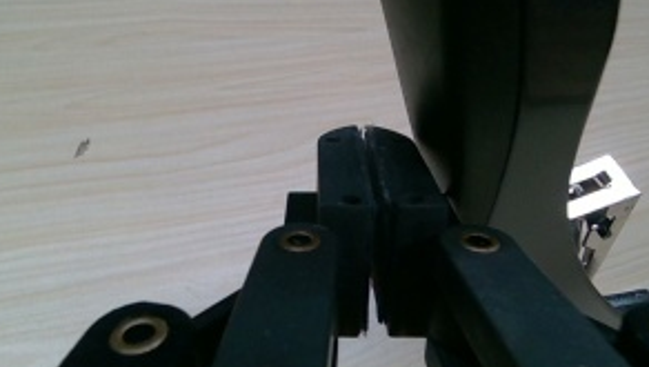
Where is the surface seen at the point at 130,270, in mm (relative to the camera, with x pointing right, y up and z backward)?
(-96, -43, -241)

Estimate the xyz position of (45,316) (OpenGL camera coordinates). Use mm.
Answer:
(-126, -60, -220)

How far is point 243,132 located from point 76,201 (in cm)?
10.6

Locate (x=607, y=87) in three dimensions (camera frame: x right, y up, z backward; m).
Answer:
(0.253, 0.085, -0.423)

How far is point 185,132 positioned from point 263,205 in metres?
0.075

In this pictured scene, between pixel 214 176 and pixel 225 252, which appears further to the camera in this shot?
pixel 214 176

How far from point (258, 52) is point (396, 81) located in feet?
0.363

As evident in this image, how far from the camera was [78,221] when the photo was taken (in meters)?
0.254

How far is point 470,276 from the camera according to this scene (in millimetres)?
67

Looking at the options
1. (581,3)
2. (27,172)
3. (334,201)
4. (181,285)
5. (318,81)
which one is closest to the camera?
(581,3)

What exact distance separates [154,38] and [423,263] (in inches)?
13.46

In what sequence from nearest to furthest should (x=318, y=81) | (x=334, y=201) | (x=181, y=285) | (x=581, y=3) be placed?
(x=581, y=3) → (x=334, y=201) → (x=181, y=285) → (x=318, y=81)

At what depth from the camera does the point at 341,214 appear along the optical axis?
83mm

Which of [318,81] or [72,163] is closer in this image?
[72,163]

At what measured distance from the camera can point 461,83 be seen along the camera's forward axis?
0.075m

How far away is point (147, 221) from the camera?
0.261 meters

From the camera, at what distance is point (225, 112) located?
0.325 m

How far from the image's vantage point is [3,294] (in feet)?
0.732

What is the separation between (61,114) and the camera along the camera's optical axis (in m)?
0.301

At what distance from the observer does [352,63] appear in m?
0.386

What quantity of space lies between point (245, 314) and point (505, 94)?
0.162 feet

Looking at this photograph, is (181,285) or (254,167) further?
(254,167)
